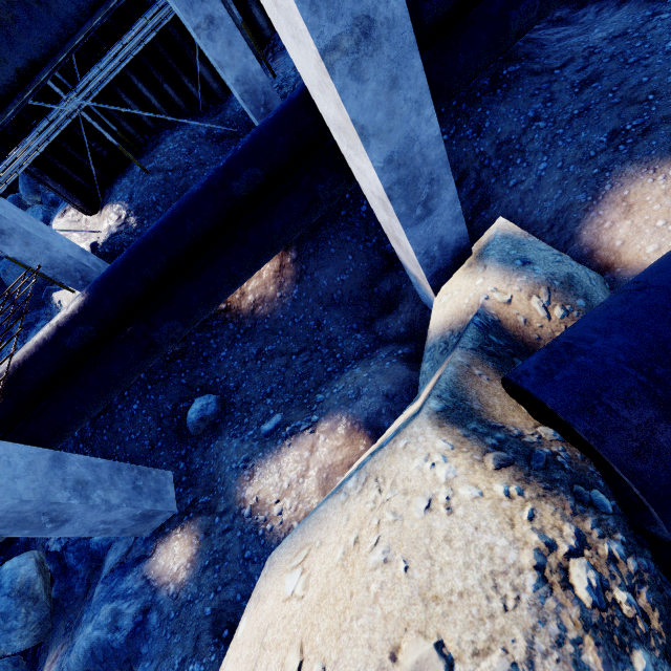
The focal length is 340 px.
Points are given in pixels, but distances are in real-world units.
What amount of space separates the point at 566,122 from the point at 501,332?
3.72 metres

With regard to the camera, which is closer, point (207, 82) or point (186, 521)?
point (186, 521)

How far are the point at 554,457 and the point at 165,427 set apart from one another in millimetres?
6479

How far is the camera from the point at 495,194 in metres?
4.96

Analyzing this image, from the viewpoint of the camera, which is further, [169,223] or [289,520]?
[169,223]

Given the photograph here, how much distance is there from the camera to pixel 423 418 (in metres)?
1.43

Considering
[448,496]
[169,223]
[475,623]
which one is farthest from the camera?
[169,223]

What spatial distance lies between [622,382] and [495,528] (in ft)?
3.06

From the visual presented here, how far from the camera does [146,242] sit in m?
4.61

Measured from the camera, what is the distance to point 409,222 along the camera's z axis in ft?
10.2

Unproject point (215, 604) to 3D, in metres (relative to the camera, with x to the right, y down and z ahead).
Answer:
(-1.39, 3.12, 3.89)

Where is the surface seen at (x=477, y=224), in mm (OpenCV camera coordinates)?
(2159, -1681, 5098)

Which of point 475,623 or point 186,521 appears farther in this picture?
point 186,521

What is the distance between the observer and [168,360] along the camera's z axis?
22.1 ft

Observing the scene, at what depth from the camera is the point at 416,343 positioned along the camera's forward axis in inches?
199

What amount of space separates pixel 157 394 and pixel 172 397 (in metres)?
0.32

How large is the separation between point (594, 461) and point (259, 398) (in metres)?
4.92

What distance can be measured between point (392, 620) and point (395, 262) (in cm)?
544

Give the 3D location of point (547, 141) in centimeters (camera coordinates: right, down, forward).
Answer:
(287, -263, 454)

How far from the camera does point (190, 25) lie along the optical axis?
5.23 m

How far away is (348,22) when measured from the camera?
1968 mm

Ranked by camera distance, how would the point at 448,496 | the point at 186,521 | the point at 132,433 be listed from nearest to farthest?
the point at 448,496 < the point at 186,521 < the point at 132,433

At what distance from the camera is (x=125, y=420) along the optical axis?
659cm
